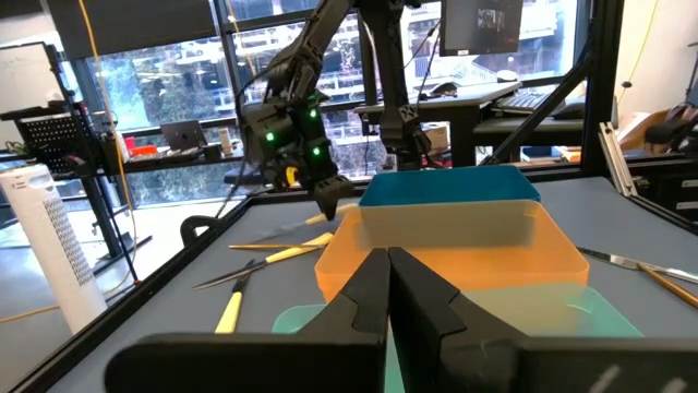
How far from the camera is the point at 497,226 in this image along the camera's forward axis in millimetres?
468

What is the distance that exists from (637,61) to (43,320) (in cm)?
443.6

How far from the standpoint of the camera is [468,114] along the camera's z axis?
1.050m

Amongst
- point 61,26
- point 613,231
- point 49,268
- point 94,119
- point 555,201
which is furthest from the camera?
point 61,26

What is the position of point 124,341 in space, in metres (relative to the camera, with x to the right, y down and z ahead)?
(-0.256, 0.158, 0.393)

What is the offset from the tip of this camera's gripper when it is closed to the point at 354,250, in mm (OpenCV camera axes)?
(-7, 51, 385)

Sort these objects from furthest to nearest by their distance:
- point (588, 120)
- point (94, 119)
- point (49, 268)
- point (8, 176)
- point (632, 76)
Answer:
point (632, 76) → point (94, 119) → point (49, 268) → point (8, 176) → point (588, 120)

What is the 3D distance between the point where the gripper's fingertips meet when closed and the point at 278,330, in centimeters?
21.4

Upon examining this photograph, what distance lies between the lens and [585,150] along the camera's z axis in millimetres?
689

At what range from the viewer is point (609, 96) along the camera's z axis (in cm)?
65.2

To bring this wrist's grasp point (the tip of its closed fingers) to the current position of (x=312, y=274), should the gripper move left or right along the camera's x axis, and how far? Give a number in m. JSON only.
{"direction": "left", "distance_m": 0.065}

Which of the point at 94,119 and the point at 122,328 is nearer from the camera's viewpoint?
the point at 122,328

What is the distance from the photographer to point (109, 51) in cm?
333.1

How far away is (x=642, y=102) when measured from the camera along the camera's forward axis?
275.3cm

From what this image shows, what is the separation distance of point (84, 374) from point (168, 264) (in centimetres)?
20.0

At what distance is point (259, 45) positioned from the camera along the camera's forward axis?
3.329 metres

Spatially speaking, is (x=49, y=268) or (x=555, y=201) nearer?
(x=555, y=201)

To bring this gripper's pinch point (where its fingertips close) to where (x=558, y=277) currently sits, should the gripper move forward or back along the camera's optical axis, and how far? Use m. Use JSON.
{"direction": "forward", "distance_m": 0.189}

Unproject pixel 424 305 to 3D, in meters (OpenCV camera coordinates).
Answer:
(0.014, 0.021, 0.069)

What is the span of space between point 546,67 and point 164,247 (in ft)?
12.063

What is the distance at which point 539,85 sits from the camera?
3177 millimetres

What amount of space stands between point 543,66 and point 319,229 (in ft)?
10.948

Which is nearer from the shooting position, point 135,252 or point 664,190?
point 664,190

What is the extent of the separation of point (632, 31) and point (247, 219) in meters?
3.244

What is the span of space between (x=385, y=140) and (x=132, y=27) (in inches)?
142.01

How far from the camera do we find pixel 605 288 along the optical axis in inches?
14.76

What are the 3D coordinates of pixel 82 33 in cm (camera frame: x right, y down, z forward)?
(-253.4, -156.5, 327.6)
